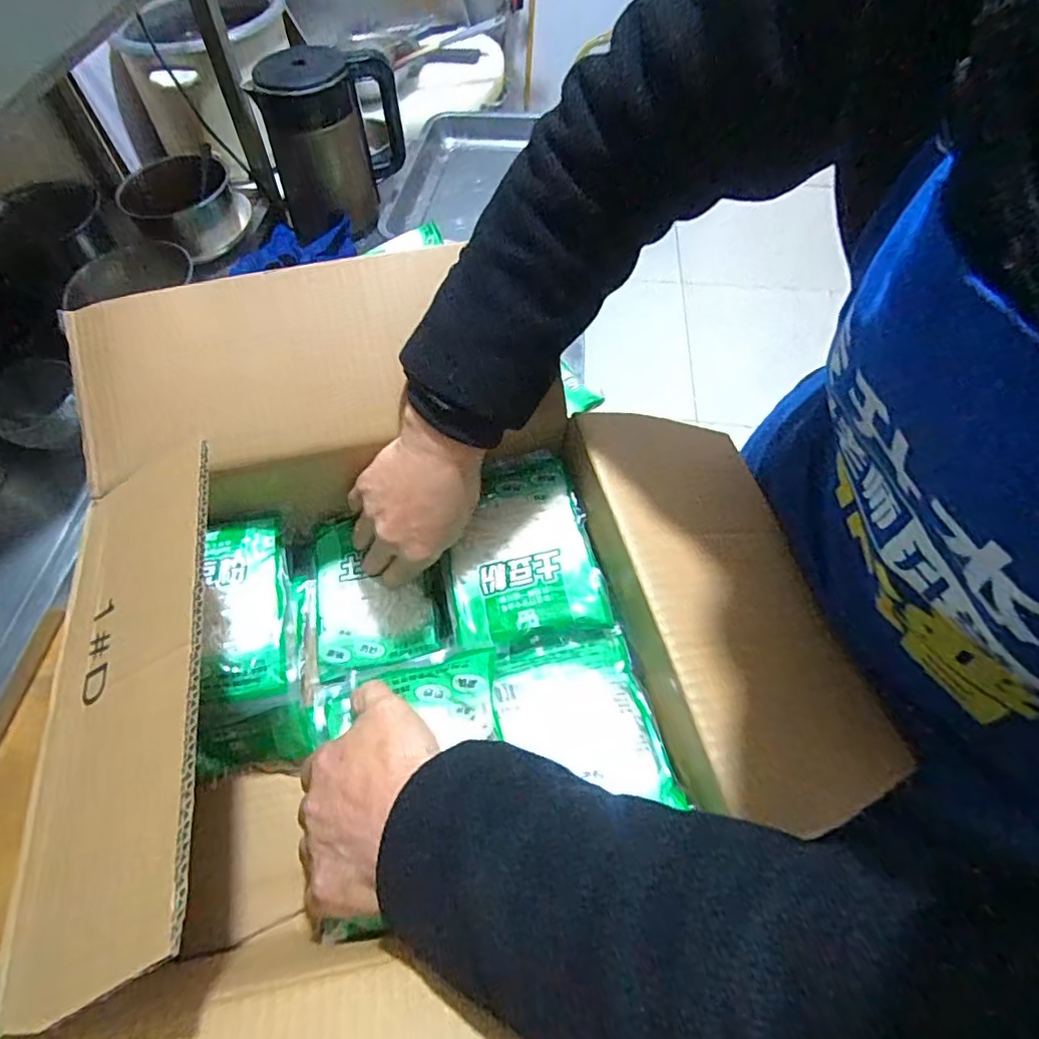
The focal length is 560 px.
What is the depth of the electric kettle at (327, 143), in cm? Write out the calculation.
Edge pixels: (309, 44), (309, 243)
Actual size ≈ 30.0 cm
Size in pixels = 243 − 44 = 199 px
Distance from the camera = focal length × actual size / size in pixels = 560 × 30.0 / 199 = 84.4 cm
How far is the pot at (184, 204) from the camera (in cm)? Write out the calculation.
Edge pixels: (152, 164), (230, 254)
Actual size ≈ 17.6 cm
Size in pixels = √((230 − 152)² + (254 − 164)²) = 119 px
Distance from the camera = focal length × actual size / size in pixels = 560 × 17.6 / 119 = 82.8 cm
